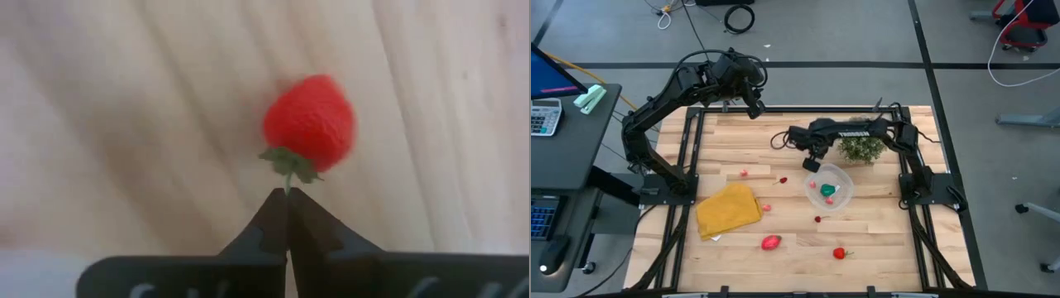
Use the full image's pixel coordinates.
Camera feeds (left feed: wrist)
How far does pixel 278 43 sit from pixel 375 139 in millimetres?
74

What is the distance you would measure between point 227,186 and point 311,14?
0.297 feet

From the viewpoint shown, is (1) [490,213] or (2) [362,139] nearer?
(2) [362,139]

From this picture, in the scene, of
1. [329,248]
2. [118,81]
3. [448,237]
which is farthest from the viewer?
[448,237]

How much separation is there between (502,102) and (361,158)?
0.096 m

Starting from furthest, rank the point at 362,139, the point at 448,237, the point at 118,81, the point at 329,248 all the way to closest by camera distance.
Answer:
the point at 448,237 → the point at 362,139 → the point at 118,81 → the point at 329,248

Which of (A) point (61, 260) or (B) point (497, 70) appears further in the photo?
(B) point (497, 70)

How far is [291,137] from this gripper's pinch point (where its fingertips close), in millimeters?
26

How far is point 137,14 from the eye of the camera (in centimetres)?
10.7

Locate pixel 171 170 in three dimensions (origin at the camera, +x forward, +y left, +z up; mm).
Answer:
(129, 44, -9)

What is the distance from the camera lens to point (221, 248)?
5.81 inches

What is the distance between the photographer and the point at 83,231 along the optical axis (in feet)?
0.418

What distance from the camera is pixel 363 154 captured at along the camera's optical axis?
0.150m

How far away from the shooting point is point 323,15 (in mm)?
123

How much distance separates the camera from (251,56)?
0.121 m

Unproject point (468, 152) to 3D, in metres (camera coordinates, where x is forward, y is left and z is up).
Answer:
(0.167, -0.128, -0.001)

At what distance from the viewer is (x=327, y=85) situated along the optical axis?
12.6 centimetres

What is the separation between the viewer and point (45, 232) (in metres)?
0.124

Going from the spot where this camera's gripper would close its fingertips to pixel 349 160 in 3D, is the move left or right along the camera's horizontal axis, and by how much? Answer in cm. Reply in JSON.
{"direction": "right", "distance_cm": 3.7}

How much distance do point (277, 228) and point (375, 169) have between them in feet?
0.339

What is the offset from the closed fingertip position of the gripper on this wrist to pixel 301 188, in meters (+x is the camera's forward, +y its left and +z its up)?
(0.039, -0.010, -0.002)

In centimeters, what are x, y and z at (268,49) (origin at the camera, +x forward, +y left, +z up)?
(12.2, -0.2, 4.6)

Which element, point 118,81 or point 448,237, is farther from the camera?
point 448,237

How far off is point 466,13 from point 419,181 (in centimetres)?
9.4

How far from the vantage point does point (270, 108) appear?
0.127 meters

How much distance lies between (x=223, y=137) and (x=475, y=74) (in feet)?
0.477

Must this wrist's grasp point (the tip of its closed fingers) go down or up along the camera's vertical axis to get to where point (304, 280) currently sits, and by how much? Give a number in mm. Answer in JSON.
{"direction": "down", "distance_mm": 18}
